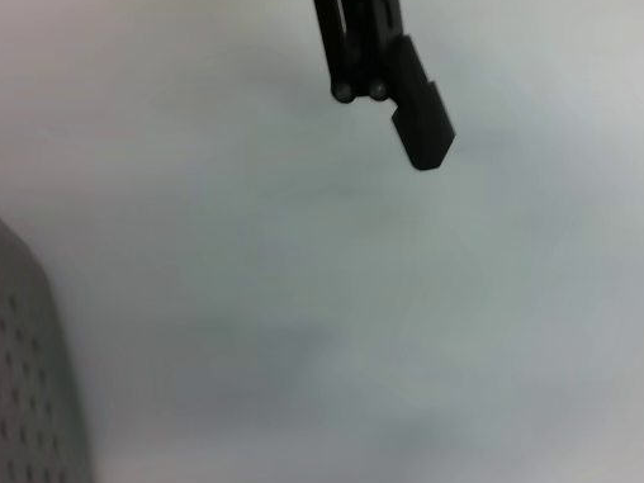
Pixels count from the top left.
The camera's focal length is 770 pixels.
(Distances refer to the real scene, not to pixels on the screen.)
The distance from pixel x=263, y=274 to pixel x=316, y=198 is 34 millimetres.
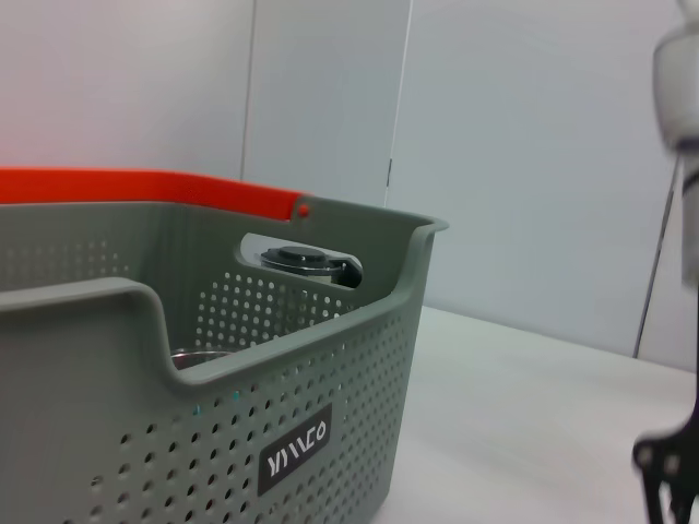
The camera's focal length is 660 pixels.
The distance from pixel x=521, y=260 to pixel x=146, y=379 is 781 millimetres.
